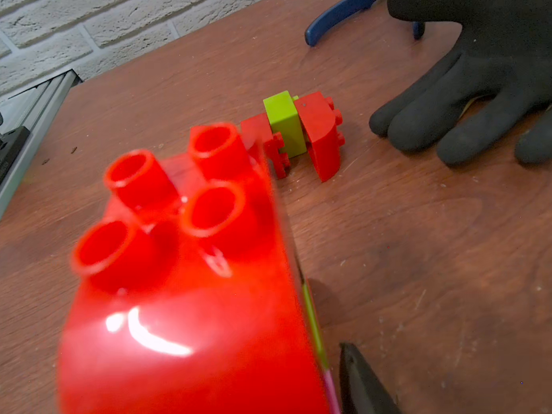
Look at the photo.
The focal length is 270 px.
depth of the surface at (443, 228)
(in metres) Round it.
0.12 m
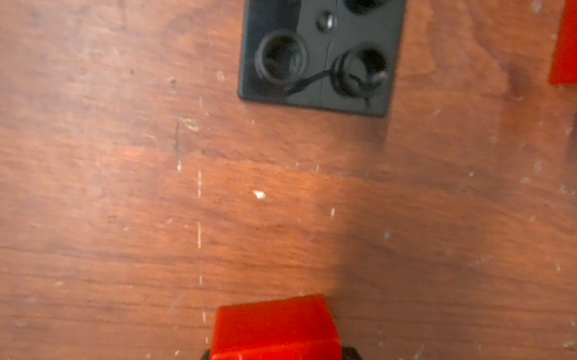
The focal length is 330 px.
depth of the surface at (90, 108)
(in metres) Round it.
0.08 m
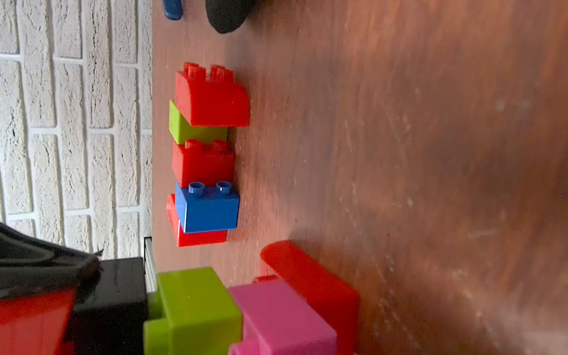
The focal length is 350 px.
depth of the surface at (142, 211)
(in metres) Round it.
0.68 m
